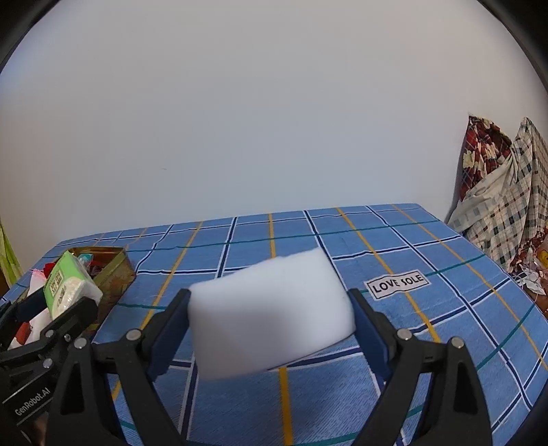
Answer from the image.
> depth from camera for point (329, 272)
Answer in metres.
Around 0.112 metres.
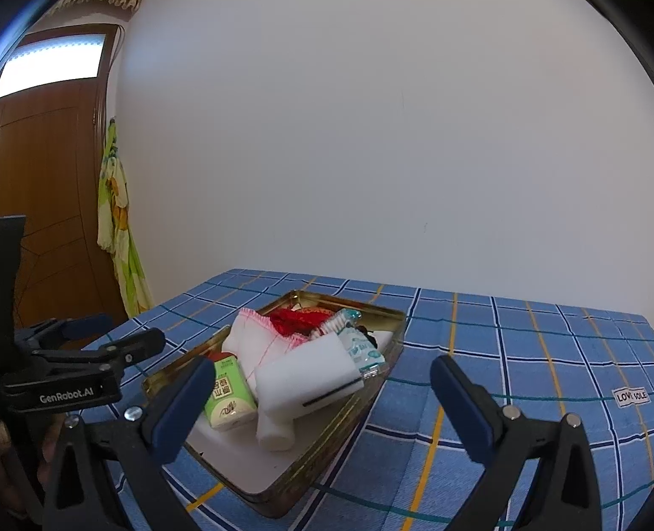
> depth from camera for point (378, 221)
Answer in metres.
Around 0.481 metres.
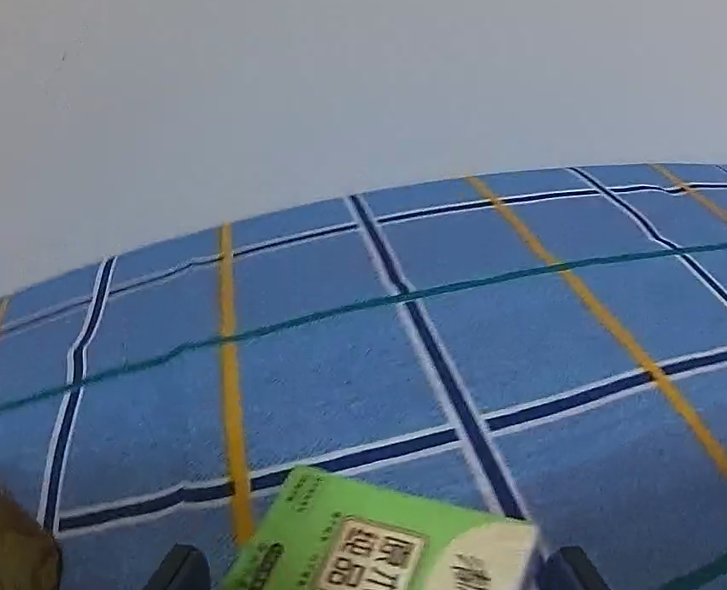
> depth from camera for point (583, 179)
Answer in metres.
Around 0.326 metres.
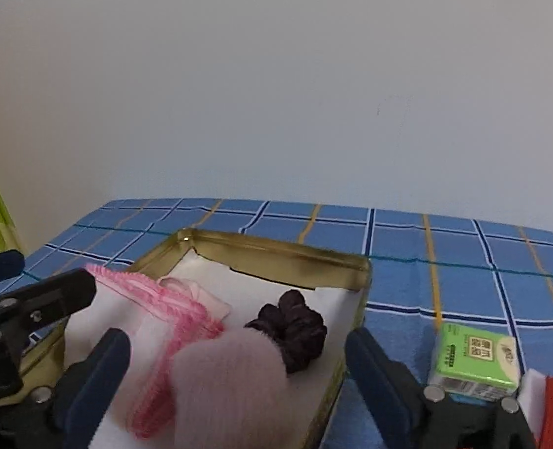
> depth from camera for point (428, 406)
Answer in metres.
Around 0.063 metres.
